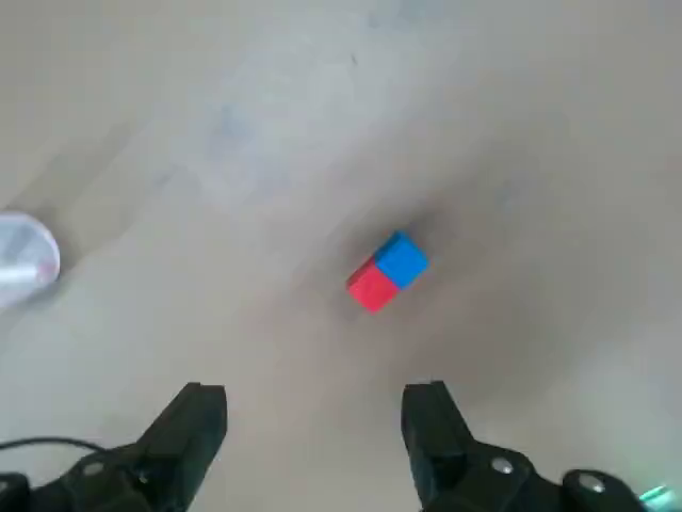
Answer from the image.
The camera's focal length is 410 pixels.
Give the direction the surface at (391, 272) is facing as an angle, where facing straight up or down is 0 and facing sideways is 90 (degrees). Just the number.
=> 2
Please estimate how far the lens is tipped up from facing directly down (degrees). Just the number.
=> 16
